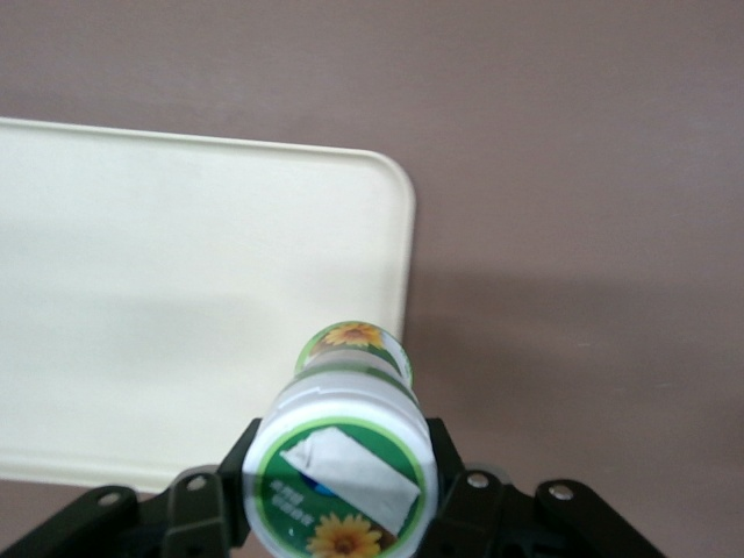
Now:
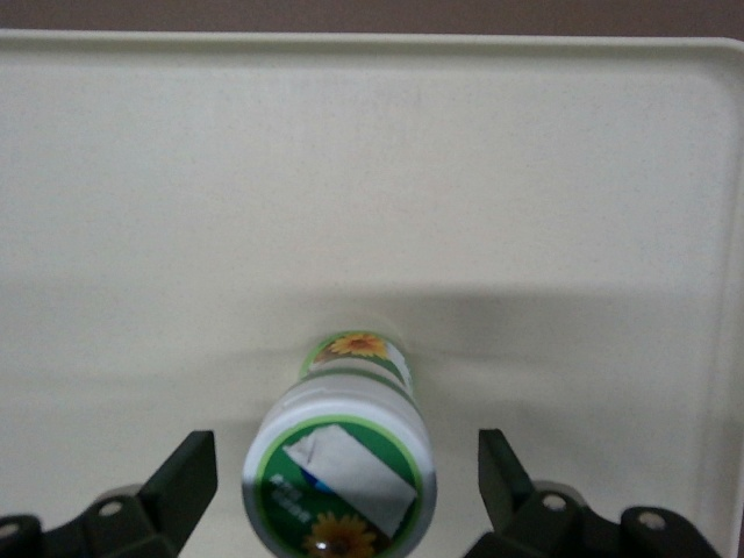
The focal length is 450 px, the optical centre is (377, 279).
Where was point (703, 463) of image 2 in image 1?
hidden
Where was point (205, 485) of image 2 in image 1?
on the gripper
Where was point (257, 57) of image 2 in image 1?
[100, 136]
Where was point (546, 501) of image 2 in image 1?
on the gripper
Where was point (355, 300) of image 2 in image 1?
[162, 289]
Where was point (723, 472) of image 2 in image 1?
hidden
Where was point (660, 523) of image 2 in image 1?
on the gripper
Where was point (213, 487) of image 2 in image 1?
on the gripper
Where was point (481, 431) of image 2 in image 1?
on the gripper
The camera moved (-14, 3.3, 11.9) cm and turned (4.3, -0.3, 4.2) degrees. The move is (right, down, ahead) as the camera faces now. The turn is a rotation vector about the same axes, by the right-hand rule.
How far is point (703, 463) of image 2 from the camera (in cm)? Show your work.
Same point in image 1: hidden, so can't triangulate
Depth by eye ≈ 20.5 cm
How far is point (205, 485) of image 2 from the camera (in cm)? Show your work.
Same point in image 1: it moves with the camera, so can't triangulate
Depth by eye ≈ 13.1 cm
